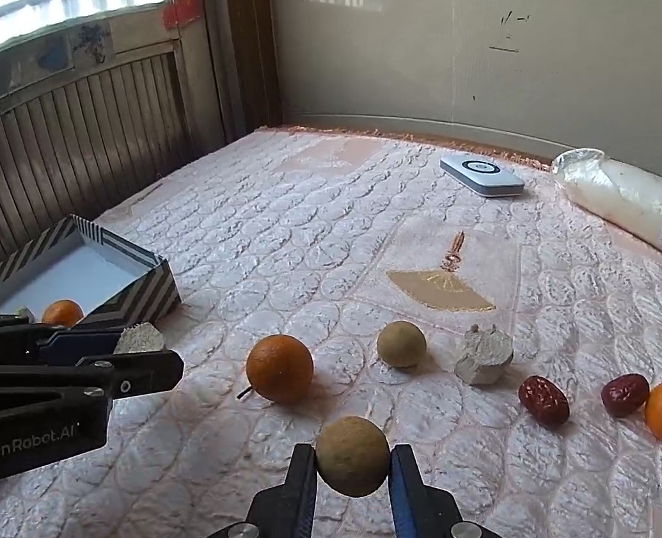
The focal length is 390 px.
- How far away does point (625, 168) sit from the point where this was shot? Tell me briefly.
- Seen from the camera, point (625, 168) lies at a depth of 29.8 centimeters.
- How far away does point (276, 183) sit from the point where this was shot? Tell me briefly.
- Seen from the camera, point (276, 183) lies at a depth of 43.4 centimeters.
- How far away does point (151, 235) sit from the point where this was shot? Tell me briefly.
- Seen from the camera, point (151, 235) lies at a depth of 36.7 centimeters.
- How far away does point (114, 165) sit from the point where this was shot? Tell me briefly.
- Seen from the camera, point (114, 165) lies at a depth of 57.0 centimeters.
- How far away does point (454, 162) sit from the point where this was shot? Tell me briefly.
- Seen from the camera, point (454, 162) lies at a depth of 41.7 centimeters.
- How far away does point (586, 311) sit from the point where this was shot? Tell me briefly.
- Seen from the camera, point (586, 311) lies at a depth of 22.5 centimeters.
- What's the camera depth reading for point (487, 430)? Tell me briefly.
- The distance from the camera to point (487, 430) is 16.1 centimeters.
